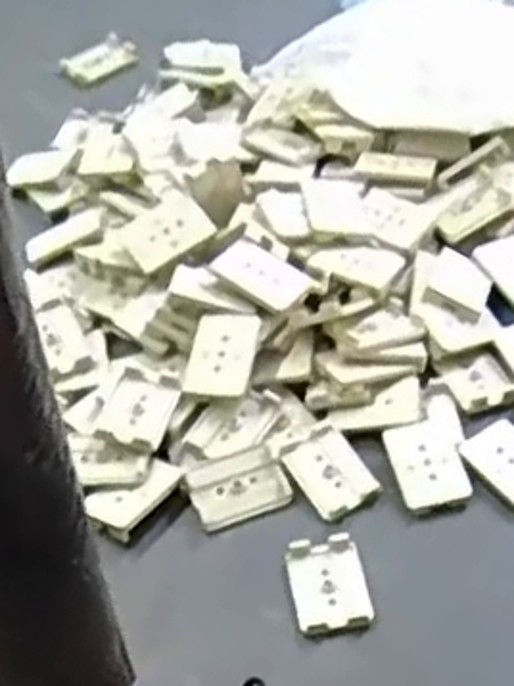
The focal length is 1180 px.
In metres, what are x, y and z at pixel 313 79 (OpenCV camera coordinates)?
(0.029, -0.129, 0.604)

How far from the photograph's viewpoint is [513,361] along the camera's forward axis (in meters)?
0.498

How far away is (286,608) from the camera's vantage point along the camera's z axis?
0.427 m

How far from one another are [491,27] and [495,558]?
281 millimetres

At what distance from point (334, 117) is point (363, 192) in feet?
0.214

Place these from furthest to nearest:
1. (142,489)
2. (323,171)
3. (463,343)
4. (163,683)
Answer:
(323,171), (463,343), (142,489), (163,683)

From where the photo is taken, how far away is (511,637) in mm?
414

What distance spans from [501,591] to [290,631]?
0.081m

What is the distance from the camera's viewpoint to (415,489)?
0.456 meters

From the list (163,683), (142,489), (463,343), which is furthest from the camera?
(463,343)

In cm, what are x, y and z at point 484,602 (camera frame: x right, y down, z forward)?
(8.4, 9.6, 42.4)

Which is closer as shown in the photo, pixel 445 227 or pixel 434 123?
pixel 445 227

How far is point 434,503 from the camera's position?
1.485 ft

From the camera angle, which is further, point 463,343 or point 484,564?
point 463,343

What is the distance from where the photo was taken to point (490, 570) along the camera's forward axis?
43.4 cm

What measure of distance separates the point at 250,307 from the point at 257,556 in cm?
10.8

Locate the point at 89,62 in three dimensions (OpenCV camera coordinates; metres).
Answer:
(-0.090, -0.152, 0.681)

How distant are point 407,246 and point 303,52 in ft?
0.398

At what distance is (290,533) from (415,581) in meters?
0.052

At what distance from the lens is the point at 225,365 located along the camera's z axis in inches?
19.17

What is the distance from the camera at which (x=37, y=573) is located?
23.4cm

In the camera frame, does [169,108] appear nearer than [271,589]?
No

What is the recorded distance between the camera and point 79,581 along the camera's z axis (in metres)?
0.240
